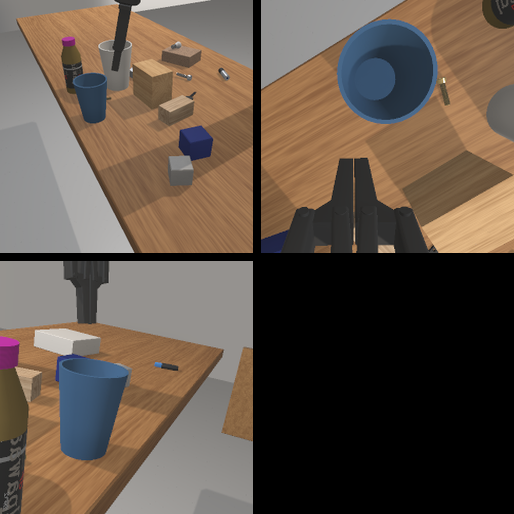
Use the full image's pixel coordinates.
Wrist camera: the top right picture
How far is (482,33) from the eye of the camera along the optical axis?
267 millimetres

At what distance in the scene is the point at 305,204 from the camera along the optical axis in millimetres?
261

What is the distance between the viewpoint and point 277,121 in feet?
0.796

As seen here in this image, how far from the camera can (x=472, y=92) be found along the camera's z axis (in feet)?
0.900

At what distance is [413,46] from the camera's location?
185mm

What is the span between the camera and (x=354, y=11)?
1127 mm

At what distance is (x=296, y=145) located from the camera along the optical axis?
0.250 m
